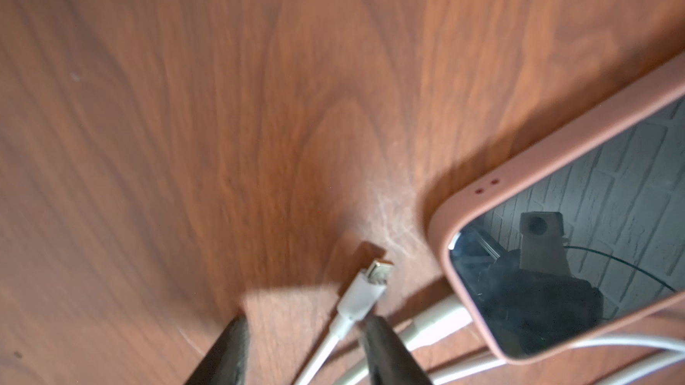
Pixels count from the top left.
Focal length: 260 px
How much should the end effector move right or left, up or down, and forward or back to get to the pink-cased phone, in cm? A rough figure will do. Roughly 6 cm to the right, 5 cm up and 0 cm forward.
